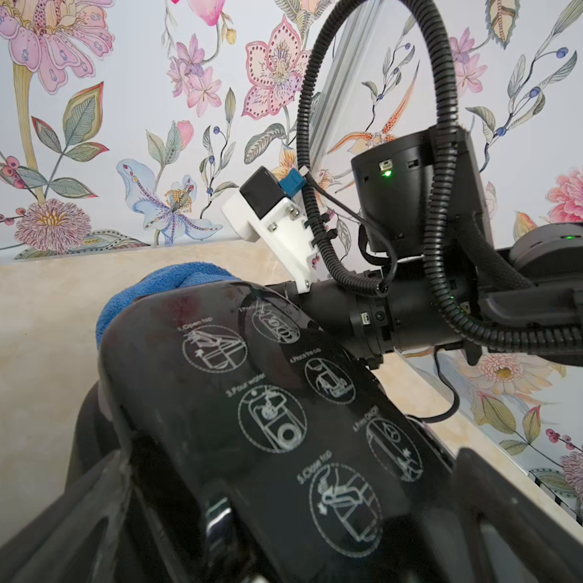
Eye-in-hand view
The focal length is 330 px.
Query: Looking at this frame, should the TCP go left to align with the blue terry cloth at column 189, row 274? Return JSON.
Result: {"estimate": true}
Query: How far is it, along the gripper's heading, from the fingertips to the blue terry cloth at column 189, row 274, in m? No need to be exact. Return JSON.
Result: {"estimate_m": 0.18}
